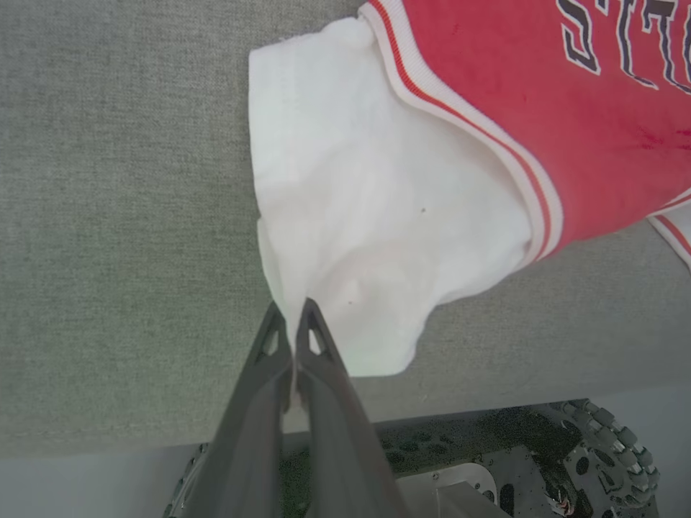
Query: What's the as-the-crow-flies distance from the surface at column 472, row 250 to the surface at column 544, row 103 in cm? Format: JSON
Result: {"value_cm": 8.4}
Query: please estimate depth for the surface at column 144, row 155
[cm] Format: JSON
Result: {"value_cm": 12.6}
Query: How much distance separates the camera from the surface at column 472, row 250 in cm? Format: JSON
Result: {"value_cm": 15.2}
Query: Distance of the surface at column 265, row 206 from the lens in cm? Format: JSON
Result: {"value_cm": 13.2}
